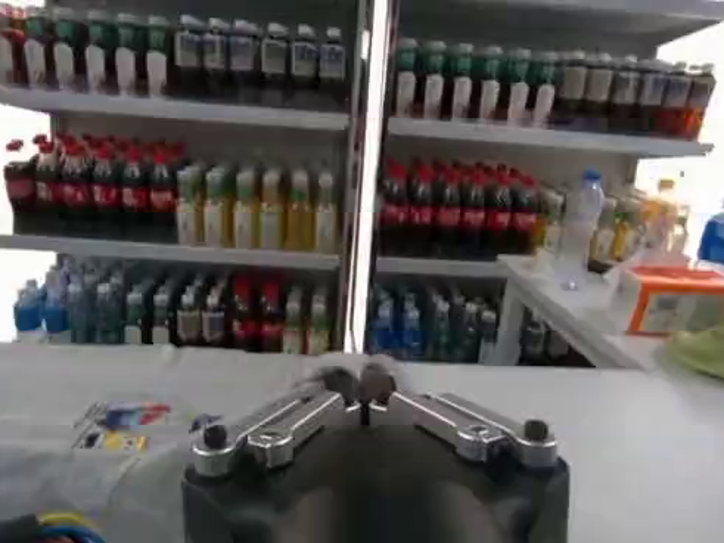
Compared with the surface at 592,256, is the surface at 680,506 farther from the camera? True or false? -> False
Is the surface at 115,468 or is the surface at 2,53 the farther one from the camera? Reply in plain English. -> I'd go with the surface at 2,53.
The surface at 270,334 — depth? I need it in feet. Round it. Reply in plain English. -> About 4 feet.
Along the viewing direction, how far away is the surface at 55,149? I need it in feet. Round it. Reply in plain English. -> Somewhere near 4 feet.
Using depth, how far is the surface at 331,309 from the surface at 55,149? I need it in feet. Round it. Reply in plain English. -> I get 3 feet.
